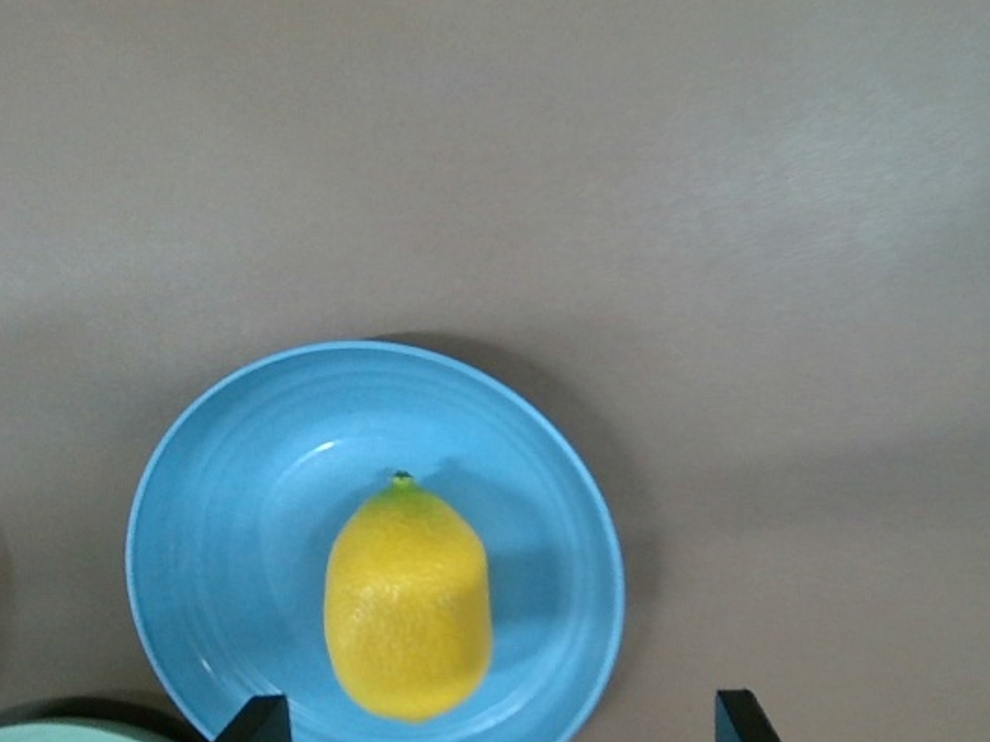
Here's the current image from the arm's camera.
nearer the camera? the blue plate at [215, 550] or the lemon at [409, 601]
The lemon.
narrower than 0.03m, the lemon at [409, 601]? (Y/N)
N.
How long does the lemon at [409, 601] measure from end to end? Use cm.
8.9cm.
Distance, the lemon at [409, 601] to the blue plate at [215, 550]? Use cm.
10.5cm.
